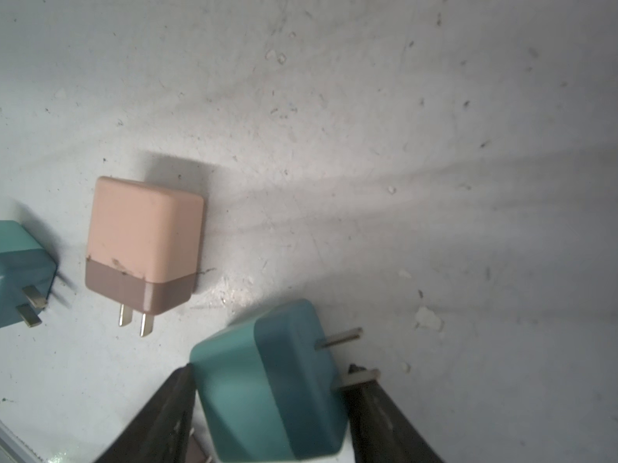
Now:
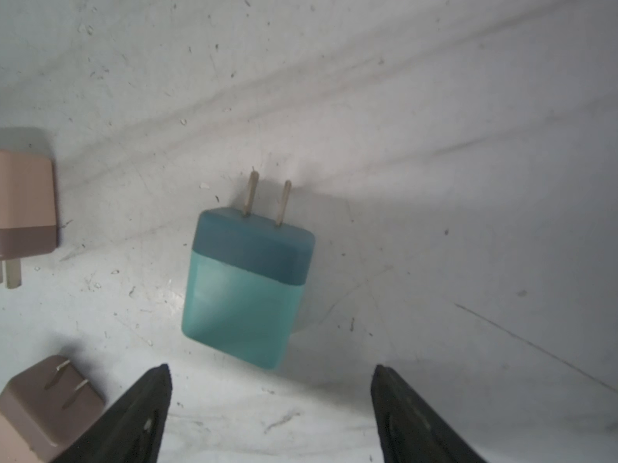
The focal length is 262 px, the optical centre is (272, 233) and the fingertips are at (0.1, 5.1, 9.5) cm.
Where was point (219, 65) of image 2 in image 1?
[464, 129]
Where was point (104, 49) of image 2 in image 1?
[296, 84]
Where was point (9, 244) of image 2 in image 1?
[160, 299]
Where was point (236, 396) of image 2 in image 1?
out of view
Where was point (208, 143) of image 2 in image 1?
[423, 224]
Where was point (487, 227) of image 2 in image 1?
out of view
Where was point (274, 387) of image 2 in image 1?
out of view
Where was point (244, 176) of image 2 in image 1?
[470, 277]
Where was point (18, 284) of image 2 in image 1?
[150, 331]
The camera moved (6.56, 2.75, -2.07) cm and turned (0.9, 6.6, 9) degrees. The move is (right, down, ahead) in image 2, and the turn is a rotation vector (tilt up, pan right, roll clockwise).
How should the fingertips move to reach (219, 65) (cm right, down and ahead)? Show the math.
Same point in image 1: (464, 129)
Lens distortion: small
With the camera's turn undone = (464, 129) rotated by (-0.9, -6.6, -9) degrees = (404, 116)
Disparity in x = 404 - 219 = 185 px
Pixels from centre = 404 - 272 = 132 px
Depth = (focal length · move right - pixels from centre · move ahead) / disparity = (262 · 6.56 - 132 · (-2.07)) / 185 = (1718.72 - (-273.24)) / 185 = 1991.96 / 185 = 10.8 cm
Right of the camera ≈ -2.2 cm
Down from the camera ≈ -6.5 cm
Offset = (right, down, depth) - fingertips = (-2.2, -6.5, 10.8) - (0.1, 5.1, 9.5) = (-2.3, -11.6, 1.3) cm
Between the fingers? no
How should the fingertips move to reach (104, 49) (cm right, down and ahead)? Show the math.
Same point in image 1: (296, 84)
Lens distortion: small
With the camera's turn undone = (296, 84) rotated by (-0.9, -6.6, -9) degrees = (243, 90)
Disparity in x = 243 - 104 = 139 px
Pixels from centre = 243 - 272 = -29 px
Depth = (focal length · move right - pixels from centre · move ahead) / disparity = (262 · 6.56 - (-29) · (-2.07)) / 139 = (1718.72 - 60.03) / 139 = 1658.69 / 139 = 11.9 cm
Right of the camera ≈ -7.6 cm
Down from the camera ≈ -7.8 cm
Offset = (right, down, depth) - fingertips = (-7.6, -7.8, 11.9) - (0.1, 5.1, 9.5) = (-7.7, -12.9, 2.4) cm
Between the fingers? no
